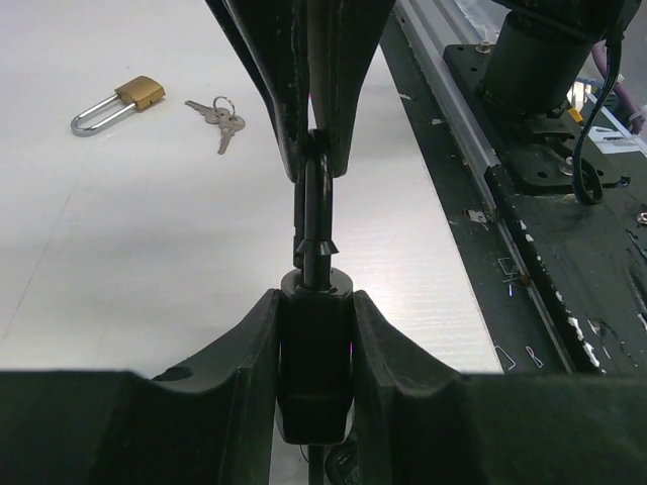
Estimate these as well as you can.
For alignment with the brass padlock, the direction of travel is left.
In the gripper's forward direction, the gap from the tips to the brass padlock measures eight inches.
